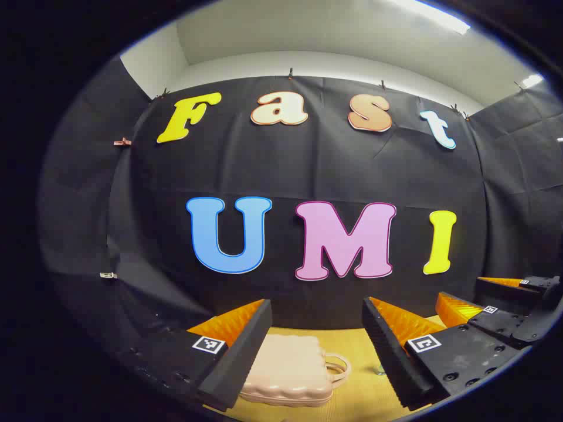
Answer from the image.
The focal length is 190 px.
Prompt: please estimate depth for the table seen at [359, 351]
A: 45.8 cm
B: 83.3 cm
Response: A

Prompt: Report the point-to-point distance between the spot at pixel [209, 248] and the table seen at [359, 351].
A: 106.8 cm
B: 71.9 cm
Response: B

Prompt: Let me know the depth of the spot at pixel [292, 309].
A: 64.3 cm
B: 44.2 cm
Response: A

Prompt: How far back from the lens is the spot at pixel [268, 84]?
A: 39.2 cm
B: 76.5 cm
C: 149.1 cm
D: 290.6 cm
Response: B

